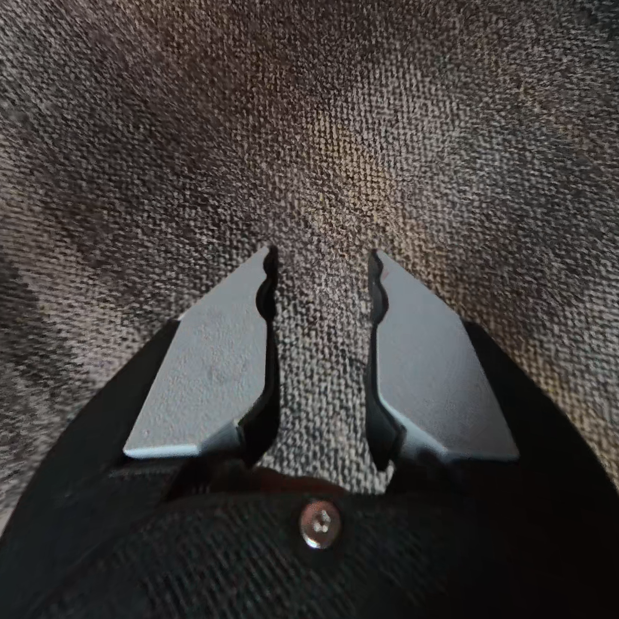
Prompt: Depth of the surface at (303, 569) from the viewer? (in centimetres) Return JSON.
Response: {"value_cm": 4.9}

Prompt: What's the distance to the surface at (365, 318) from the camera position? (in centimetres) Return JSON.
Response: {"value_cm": 32.5}

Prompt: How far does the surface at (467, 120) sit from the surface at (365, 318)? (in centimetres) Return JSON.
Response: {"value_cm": 22.4}

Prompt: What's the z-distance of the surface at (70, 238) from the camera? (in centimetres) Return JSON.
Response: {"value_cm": 36.2}

